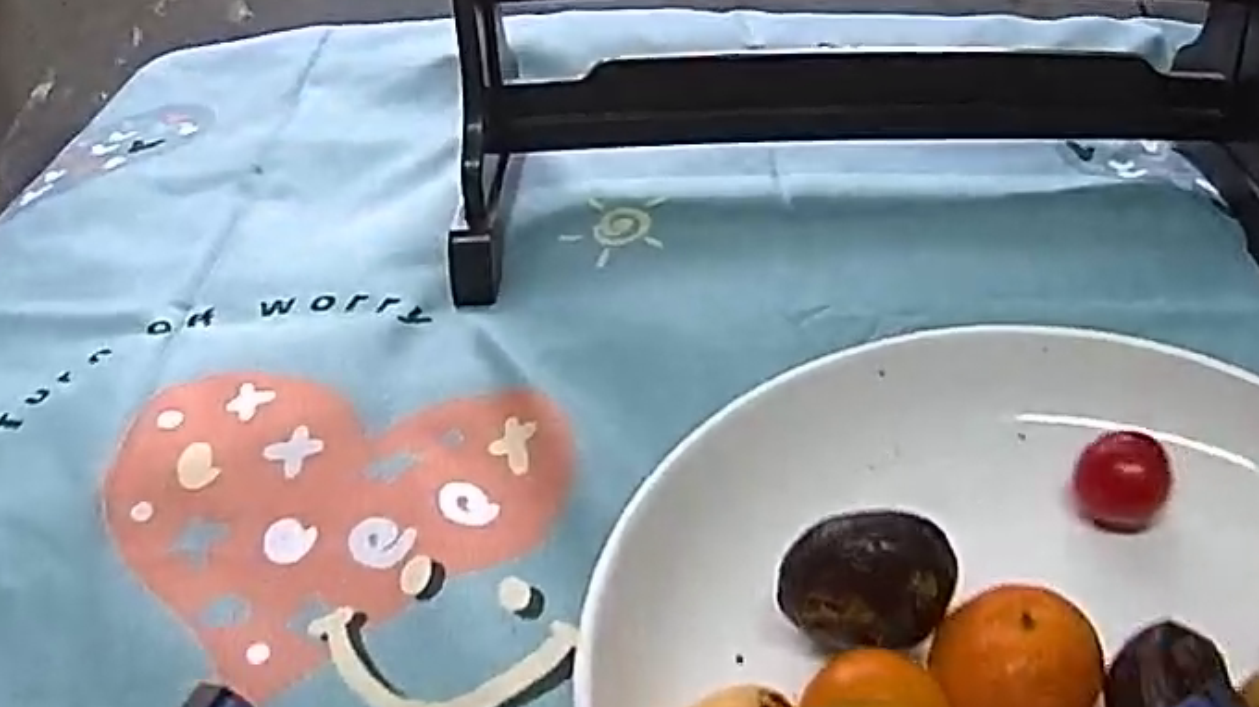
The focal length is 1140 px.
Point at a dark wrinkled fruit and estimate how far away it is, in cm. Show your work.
Position in the image: (869, 572)
Edges: (778, 581), (956, 581)
Size in the image = 956 - 778 = 178 px
True size ≈ 4.5 cm
Depth = focal length × true size / size in the image = 1140 × 4.5 / 178 = 28.8 cm
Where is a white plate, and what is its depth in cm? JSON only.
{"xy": [971, 422], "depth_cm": 36.1}
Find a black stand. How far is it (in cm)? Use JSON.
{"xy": [1208, 104], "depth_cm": 48.6}
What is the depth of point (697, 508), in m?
0.318
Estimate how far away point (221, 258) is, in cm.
45.5
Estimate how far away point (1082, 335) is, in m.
0.362
